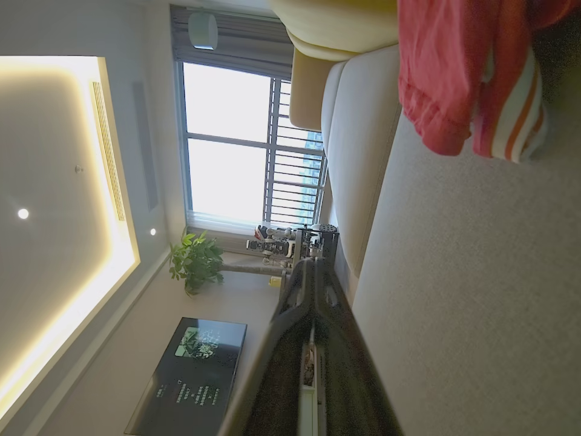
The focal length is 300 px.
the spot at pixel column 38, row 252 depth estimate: 97.7 inches
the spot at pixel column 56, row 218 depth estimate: 104.8 inches
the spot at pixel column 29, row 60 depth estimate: 88.3 inches
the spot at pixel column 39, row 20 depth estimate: 85.4 inches
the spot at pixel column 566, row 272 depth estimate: 5.2 inches
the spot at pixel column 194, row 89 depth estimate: 154.0 inches
